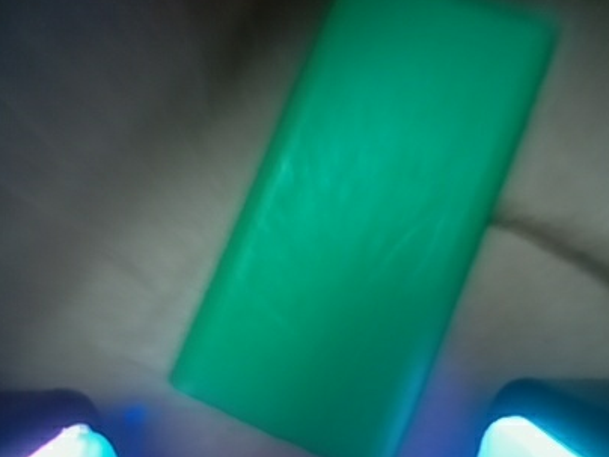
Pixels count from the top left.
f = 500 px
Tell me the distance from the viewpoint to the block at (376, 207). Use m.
0.086

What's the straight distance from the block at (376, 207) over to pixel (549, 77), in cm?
4.1

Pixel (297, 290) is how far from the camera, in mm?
84

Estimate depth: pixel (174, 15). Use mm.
101

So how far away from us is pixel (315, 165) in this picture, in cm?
8.9

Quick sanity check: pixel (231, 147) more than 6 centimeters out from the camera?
yes

